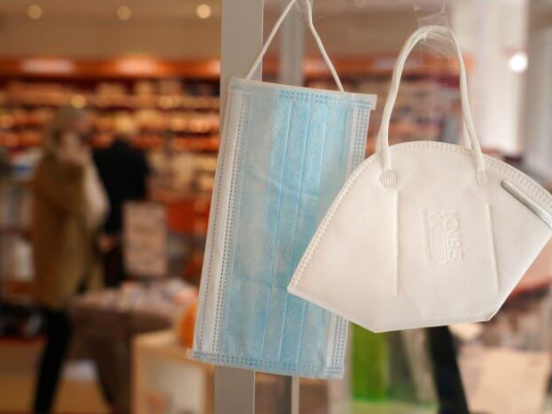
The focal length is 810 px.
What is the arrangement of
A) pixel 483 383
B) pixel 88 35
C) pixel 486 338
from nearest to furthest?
1. pixel 483 383
2. pixel 486 338
3. pixel 88 35

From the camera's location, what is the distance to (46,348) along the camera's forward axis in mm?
4722

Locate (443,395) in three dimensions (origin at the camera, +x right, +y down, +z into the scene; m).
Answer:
(0.36, 0.41, 1.74)

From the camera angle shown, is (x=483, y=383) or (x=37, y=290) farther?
(x=37, y=290)

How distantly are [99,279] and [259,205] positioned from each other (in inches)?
162

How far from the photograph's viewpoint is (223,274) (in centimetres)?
98

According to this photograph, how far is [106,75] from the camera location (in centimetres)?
865

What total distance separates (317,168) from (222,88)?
0.15m

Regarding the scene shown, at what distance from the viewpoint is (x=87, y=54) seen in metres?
8.45

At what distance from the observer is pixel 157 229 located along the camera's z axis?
4480 millimetres

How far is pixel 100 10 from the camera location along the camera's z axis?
6.08 meters

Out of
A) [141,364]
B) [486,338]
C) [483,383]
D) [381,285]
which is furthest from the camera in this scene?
[141,364]

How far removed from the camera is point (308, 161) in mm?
971

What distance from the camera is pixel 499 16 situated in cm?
281

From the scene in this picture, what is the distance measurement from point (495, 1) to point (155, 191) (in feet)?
11.7

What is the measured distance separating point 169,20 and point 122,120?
62.7 inches

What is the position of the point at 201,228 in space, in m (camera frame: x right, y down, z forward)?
(-0.42, 0.12, 4.54)

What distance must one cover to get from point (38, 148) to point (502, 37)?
6813 mm

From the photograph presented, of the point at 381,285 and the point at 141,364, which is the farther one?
the point at 141,364

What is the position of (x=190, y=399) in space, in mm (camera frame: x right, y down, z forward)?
(-336, 753, 3172)

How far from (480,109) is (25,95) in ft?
24.4

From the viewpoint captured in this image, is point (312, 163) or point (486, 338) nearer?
point (312, 163)

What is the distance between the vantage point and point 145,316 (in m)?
4.16
